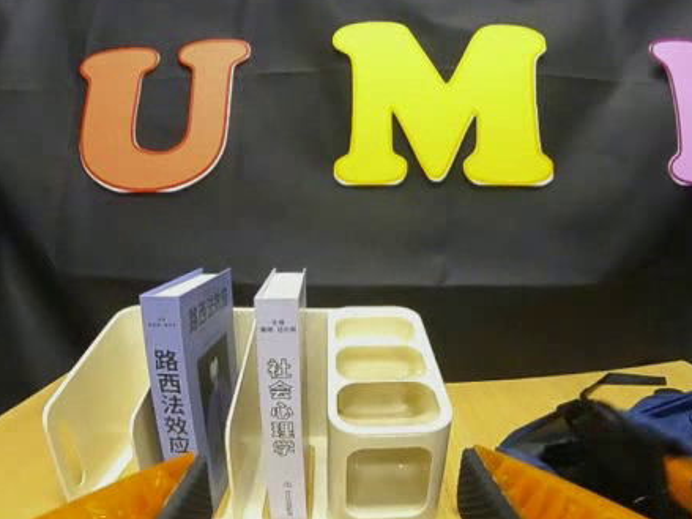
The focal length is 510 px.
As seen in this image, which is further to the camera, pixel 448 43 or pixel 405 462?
pixel 448 43

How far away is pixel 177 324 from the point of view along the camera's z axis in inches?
13.53

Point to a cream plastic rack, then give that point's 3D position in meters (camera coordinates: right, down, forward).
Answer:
(346, 417), at (0.000, 0.147, 0.391)

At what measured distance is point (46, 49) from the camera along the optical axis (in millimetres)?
714

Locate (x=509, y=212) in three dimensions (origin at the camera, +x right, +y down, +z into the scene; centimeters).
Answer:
(25.1, -8.1, 73.2)

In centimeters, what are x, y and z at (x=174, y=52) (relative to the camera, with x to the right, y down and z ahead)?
(-28.5, -38.8, 72.9)

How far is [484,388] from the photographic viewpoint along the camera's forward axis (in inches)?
28.45

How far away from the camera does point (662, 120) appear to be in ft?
2.189

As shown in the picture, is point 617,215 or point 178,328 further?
point 617,215

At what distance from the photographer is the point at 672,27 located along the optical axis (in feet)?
2.157

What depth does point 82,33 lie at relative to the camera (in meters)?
0.719

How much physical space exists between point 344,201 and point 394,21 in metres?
0.343

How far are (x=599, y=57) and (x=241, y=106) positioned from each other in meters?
0.598

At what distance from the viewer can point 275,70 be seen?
2.380ft

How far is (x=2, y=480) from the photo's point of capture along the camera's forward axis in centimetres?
38.6

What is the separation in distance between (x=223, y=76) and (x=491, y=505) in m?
0.770

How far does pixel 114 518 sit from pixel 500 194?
720mm
